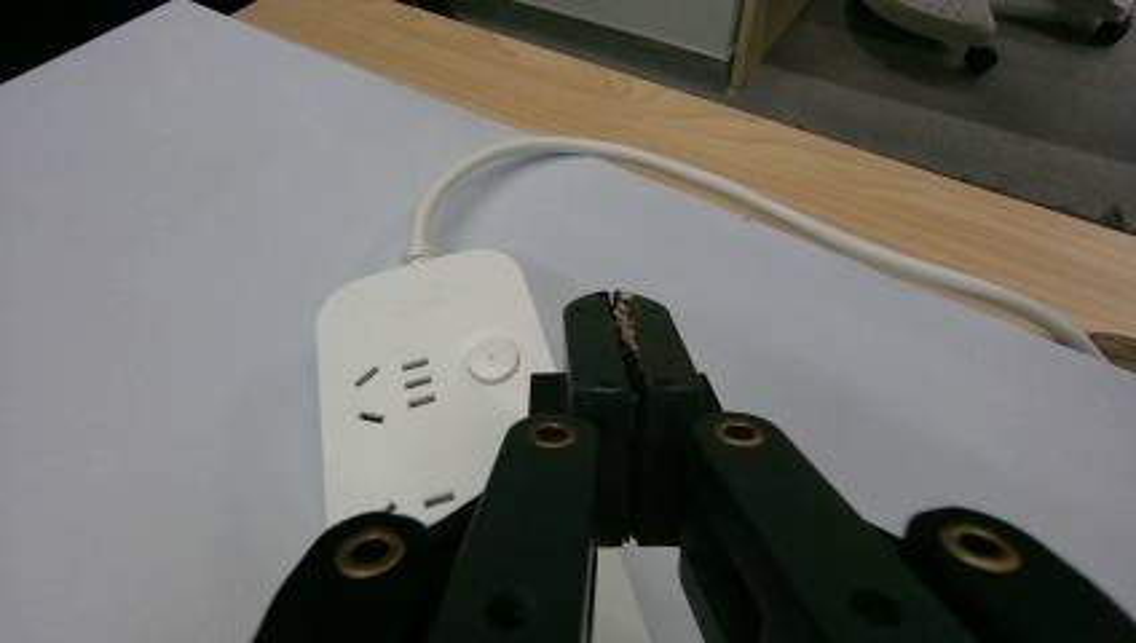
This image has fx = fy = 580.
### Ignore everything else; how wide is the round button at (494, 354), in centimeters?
~1.4 cm

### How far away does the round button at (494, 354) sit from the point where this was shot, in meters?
~0.167 m

